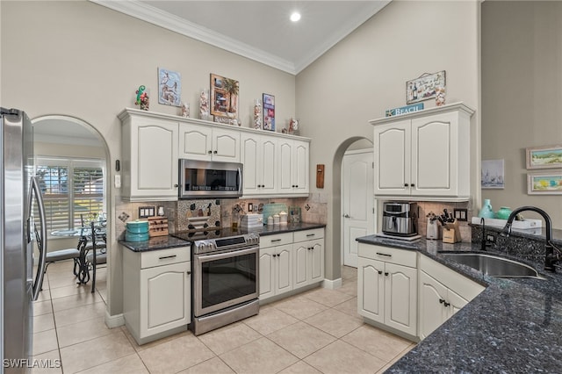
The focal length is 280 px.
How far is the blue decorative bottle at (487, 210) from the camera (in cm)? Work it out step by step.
Edges: (486, 198), (486, 218)
Physical size ~ 19.2 cm
Size in pixels = 218 - 198 = 20 px
Depth = focal length * physical size / size in pixels = 280 * 19.2 / 20 = 268.8 cm
